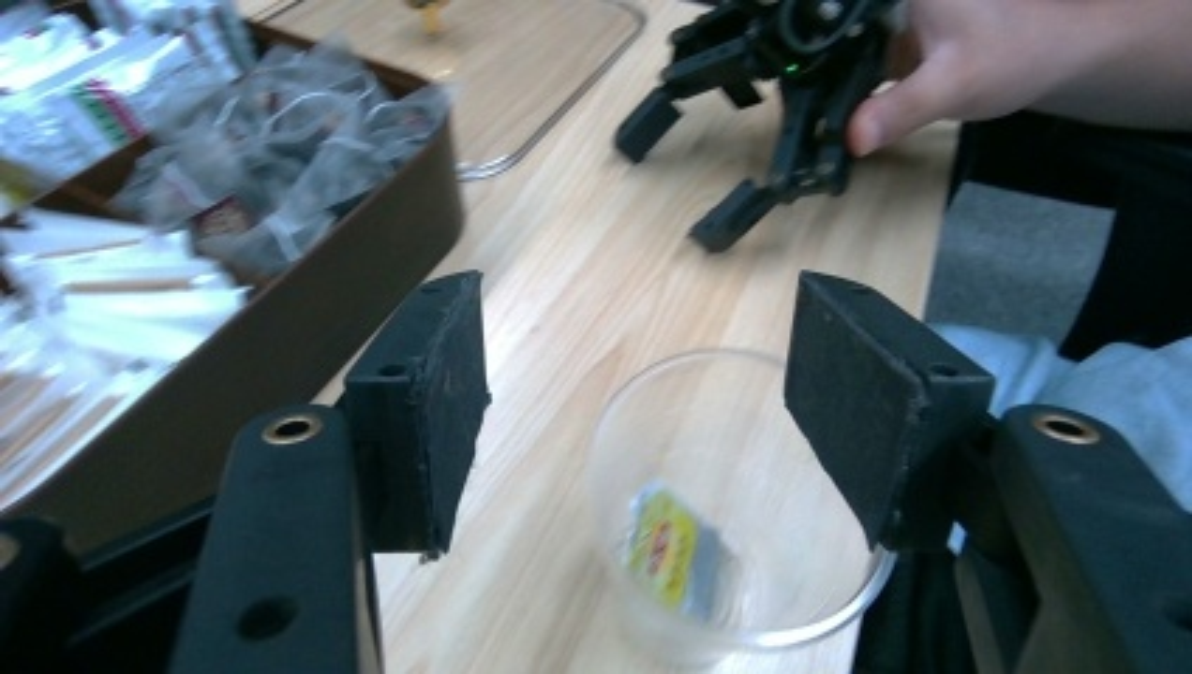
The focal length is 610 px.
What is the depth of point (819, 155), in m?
0.275
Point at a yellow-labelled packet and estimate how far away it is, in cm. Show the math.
Location: (676, 551)
Endpoints: (664, 609), (686, 510)
Apparent size = √((686 - 664)² + (609 - 510)²) = 101 px
Actual size ≈ 3.6 cm
Distance from the camera = focal length · actual size / apparent size = 610 · 3.6 / 101 = 21.7 cm
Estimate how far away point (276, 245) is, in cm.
22.5
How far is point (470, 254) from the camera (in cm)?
30.5
